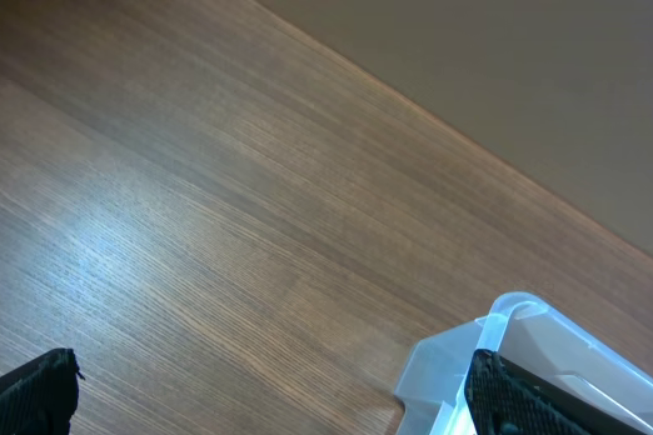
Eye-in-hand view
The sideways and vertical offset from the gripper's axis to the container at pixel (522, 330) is 18.8 centimeters to the right and 13.5 centimeters down.
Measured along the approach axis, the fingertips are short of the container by 17.1 centimeters.
